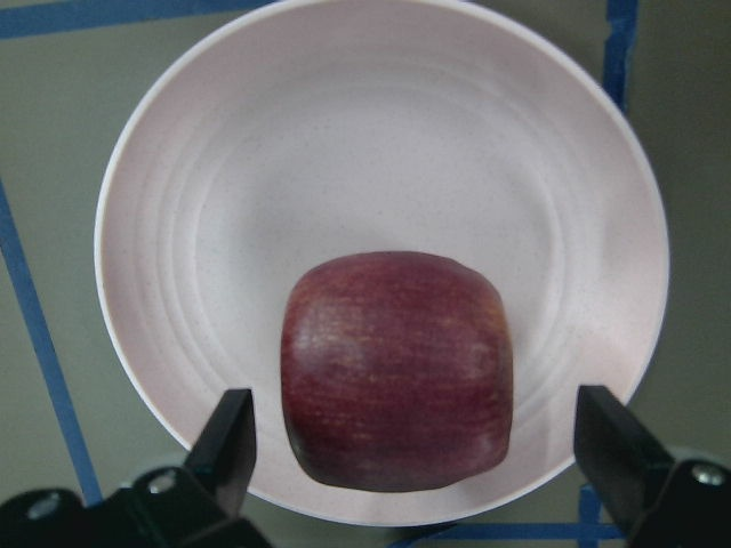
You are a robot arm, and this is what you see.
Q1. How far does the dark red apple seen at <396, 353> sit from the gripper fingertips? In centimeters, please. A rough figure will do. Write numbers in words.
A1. Three centimetres

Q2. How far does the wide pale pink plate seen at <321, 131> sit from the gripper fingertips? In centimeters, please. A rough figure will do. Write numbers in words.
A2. Ten centimetres

